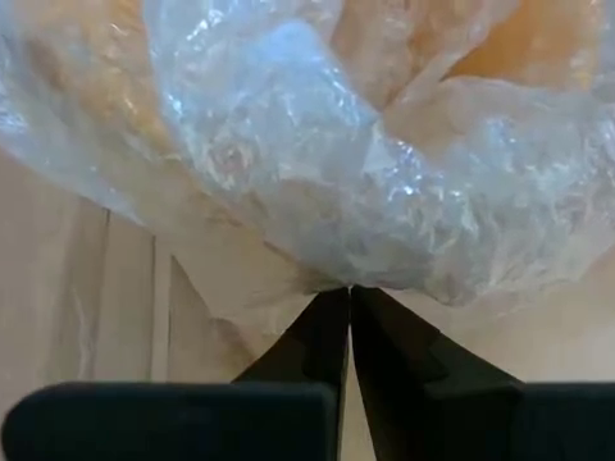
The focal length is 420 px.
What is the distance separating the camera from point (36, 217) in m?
0.153

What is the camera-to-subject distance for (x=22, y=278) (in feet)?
0.480

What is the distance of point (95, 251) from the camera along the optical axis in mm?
150

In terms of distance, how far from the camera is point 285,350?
0.067m

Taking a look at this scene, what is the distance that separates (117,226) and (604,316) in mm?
186

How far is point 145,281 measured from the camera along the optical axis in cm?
14.8

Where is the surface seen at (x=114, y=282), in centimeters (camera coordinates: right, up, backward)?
(-6.7, -1.8, -14.8)

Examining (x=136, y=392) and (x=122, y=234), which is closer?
(x=136, y=392)

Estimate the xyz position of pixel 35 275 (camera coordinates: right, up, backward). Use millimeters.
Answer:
(-95, -16, -147)

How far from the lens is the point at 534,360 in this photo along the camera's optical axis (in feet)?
0.482

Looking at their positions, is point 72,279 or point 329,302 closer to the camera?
point 329,302

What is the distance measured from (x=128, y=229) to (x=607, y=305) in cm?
18.3

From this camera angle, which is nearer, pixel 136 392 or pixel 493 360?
pixel 136 392

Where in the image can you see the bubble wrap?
[347,278]

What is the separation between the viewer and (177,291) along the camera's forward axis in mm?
148

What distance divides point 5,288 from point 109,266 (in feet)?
0.114

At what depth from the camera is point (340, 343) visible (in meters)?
0.071

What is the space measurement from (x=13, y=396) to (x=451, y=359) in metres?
0.141
